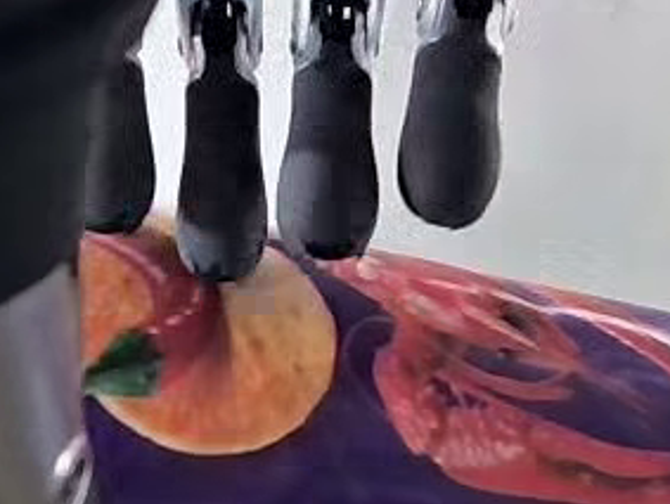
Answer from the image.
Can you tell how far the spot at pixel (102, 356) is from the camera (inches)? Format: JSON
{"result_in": 4.3}
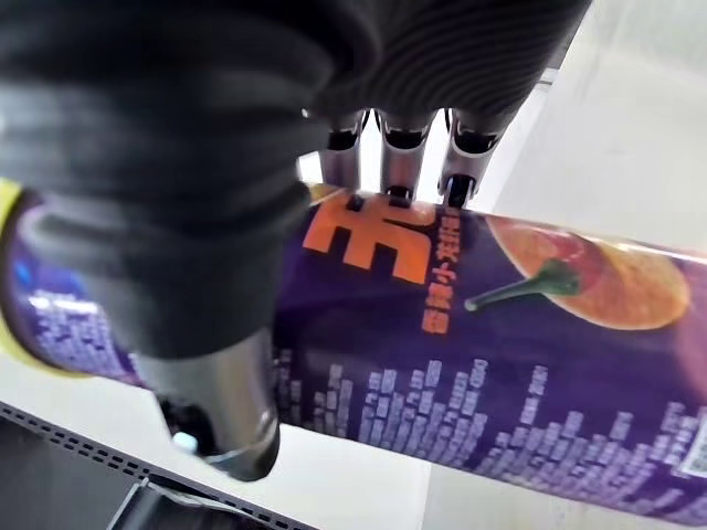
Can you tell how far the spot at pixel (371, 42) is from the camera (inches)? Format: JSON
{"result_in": 2.0}
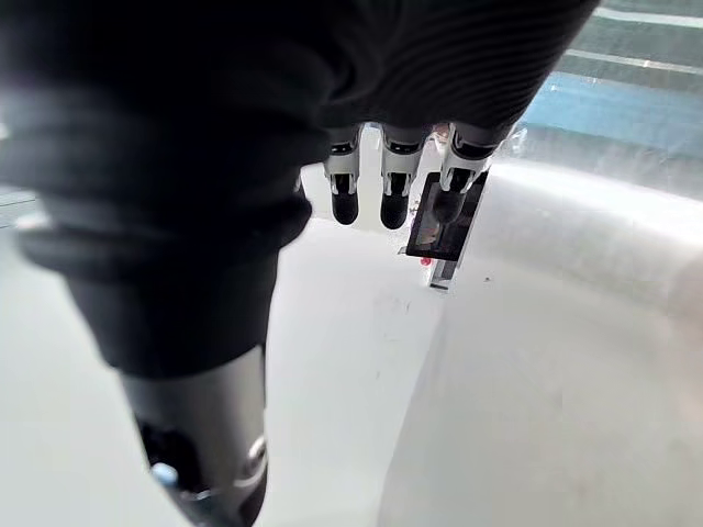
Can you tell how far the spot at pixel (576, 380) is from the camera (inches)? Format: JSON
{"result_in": 10.4}
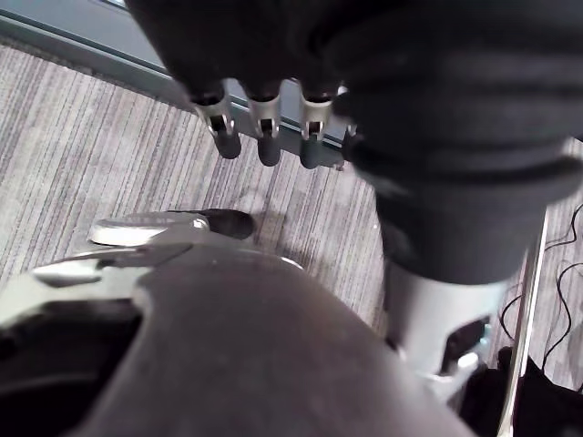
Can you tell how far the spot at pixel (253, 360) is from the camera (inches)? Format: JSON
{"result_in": 2.8}
